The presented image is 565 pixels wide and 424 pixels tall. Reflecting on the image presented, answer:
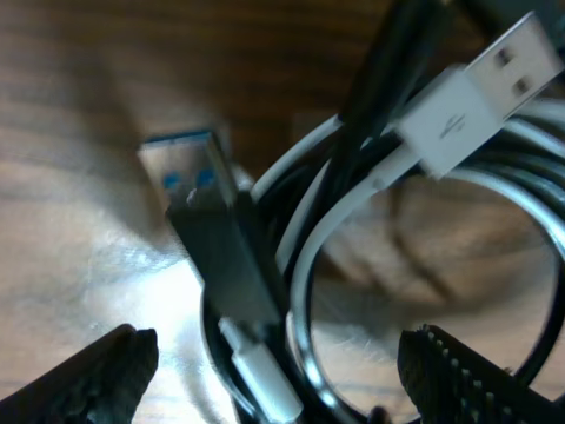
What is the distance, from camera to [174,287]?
0.399ft

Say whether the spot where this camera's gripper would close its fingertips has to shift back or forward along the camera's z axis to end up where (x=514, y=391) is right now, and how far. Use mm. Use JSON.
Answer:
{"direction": "back", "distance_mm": 33}

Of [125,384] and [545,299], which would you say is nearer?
[125,384]

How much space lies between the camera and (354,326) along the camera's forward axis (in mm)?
134

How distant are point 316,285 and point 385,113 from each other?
0.062m

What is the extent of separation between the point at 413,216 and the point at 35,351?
0.134 m

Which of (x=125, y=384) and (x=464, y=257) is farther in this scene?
(x=464, y=257)

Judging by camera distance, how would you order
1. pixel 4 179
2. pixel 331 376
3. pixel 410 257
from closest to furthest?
pixel 4 179 → pixel 410 257 → pixel 331 376

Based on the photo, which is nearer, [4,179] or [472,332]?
[4,179]

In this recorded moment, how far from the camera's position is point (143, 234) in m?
0.112

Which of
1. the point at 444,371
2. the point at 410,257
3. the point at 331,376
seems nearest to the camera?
the point at 444,371

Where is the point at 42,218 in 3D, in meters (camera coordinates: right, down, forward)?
(-0.068, 0.002, 0.108)

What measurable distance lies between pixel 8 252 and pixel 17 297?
0.017 m

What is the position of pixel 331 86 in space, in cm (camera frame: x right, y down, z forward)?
(1.2, -3.2, 9.7)

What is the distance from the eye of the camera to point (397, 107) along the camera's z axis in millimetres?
84

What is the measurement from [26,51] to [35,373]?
11.0 cm

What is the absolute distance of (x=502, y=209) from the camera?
11.6 cm

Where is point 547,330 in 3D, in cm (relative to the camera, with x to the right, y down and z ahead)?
(9.6, 4.3, 13.8)

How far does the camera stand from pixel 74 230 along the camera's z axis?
11.0 centimetres

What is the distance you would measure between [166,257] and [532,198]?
4.19 inches

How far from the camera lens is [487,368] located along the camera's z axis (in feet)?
0.232

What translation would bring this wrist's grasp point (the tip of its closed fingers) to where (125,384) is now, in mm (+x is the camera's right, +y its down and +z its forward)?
(-34, 6, -8)

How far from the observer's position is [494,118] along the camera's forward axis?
0.267 ft

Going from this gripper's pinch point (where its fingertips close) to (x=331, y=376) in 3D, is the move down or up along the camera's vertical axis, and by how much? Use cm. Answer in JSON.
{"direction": "down", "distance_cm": 2.8}

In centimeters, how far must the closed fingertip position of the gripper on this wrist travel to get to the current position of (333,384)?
6.5

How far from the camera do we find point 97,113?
0.314ft

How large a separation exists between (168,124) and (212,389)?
0.329 ft
